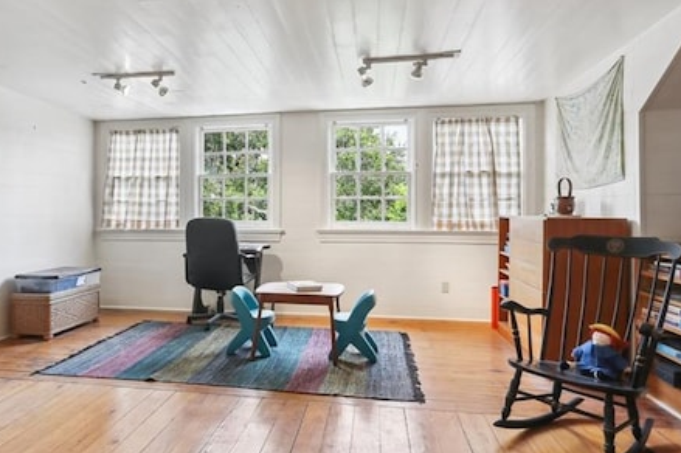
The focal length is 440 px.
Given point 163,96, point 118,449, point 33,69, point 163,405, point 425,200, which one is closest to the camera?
point 118,449

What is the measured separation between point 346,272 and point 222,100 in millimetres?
2232

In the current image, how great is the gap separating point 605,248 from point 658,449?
3.20 ft

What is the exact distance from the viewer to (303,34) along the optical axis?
8.88 ft

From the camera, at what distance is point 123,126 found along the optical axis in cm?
494

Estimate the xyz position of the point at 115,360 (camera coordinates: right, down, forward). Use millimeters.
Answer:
(-1705, 1012, 3161)

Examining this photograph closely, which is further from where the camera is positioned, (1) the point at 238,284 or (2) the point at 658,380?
(1) the point at 238,284

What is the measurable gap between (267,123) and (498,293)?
3025 mm

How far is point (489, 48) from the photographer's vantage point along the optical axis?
3.11 metres

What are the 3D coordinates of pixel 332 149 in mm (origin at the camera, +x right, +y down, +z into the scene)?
(-112, -866, 4942)

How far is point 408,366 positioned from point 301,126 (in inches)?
110

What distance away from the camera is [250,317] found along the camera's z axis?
3386 millimetres

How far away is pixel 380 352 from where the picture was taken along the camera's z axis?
11.8ft

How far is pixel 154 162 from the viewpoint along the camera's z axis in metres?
4.92

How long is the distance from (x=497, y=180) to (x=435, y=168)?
626 mm

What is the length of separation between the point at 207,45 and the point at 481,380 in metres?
2.90

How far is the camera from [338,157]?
196 inches

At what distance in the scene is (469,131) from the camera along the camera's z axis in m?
4.76

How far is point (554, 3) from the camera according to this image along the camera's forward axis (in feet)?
8.15

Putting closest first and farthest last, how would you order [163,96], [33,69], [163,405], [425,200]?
[163,405] → [33,69] → [163,96] → [425,200]

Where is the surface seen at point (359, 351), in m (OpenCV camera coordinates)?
(0.12, 0.98, 3.54)

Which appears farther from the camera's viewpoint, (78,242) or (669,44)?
(78,242)

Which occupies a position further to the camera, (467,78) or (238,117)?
(238,117)
